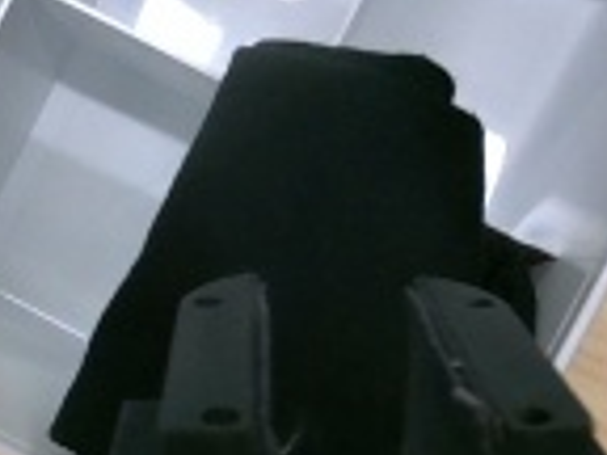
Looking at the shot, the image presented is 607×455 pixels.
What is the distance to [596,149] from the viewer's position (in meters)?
0.196

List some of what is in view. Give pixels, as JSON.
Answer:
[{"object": "cloth", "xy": [335, 191]}]

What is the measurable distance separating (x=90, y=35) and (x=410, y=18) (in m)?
0.080

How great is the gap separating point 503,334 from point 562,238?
4.04 inches

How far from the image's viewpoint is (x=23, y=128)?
0.744 feet

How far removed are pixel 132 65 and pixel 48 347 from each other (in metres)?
0.073

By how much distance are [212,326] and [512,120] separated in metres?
0.163

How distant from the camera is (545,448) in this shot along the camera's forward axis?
0.242 feet

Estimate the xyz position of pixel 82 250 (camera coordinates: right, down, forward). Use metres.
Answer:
(-0.057, 0.006, 0.234)

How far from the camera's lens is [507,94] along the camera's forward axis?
0.238 meters

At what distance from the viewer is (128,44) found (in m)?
0.194

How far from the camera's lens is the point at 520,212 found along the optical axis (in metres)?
0.225

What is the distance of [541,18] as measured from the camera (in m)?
0.239

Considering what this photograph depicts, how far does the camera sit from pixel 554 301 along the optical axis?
17.4 cm

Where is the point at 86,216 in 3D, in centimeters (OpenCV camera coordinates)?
(-5.6, -0.3, 23.4)
